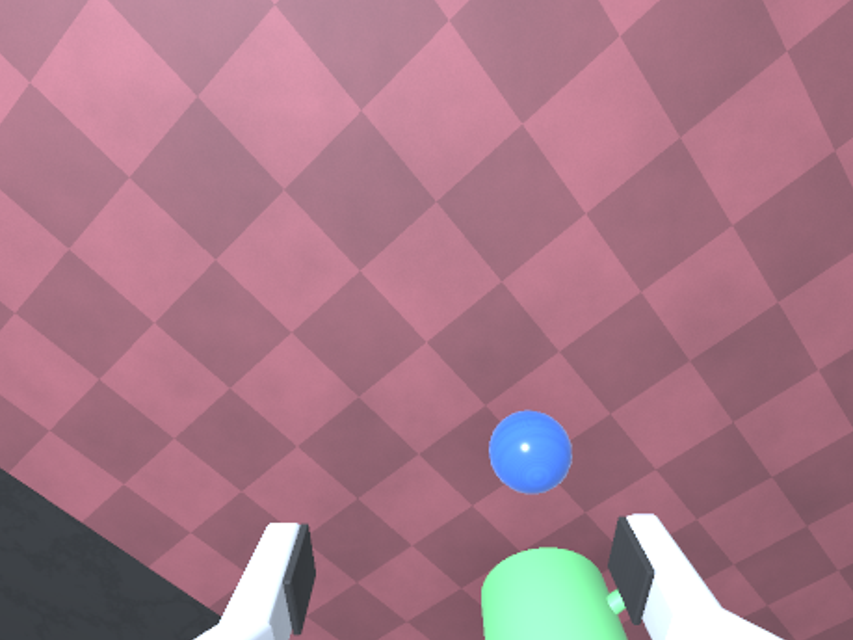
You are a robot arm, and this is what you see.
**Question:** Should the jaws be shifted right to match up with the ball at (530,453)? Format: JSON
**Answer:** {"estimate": true}

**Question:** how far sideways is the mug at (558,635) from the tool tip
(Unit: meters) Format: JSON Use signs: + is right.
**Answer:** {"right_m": 0.054}

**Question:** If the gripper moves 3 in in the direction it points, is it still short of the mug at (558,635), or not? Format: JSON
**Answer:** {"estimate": false}

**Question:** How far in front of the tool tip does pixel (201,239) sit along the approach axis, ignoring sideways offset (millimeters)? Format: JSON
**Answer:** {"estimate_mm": 118}

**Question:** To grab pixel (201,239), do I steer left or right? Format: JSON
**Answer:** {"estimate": "left"}

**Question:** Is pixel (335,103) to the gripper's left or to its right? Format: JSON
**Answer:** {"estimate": "left"}

